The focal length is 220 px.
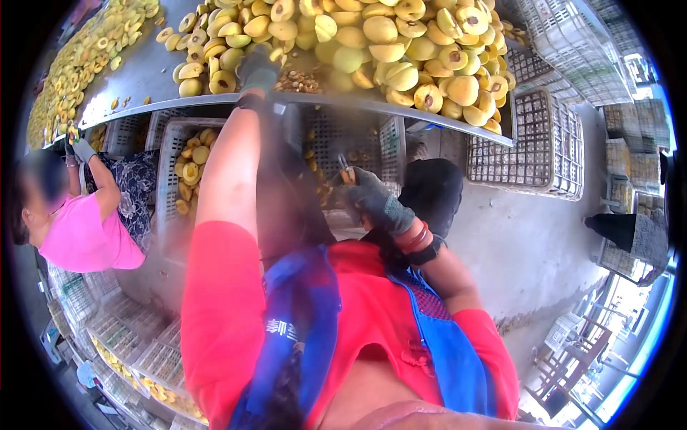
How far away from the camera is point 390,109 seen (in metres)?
0.438

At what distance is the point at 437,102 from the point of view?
1.466 ft

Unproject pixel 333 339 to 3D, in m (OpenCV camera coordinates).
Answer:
(-0.014, 0.133, 0.192)

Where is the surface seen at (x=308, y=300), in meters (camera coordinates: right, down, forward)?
(-0.043, 0.105, 0.228)

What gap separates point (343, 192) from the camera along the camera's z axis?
1.197 ft

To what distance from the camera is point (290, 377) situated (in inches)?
5.56

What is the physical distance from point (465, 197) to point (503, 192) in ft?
0.801

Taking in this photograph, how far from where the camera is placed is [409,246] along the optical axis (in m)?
0.375

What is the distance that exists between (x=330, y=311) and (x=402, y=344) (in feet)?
0.307

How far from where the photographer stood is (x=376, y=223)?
380 mm

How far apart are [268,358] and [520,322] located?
1864 mm

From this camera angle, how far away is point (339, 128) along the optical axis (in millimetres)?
871

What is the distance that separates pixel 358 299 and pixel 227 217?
201 millimetres

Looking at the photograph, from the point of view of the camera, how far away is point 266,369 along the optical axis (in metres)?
0.136

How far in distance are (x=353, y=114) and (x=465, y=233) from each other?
81.0 centimetres

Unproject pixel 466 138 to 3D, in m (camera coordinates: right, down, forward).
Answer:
(0.576, -0.330, 0.919)

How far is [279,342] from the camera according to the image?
0.560 feet
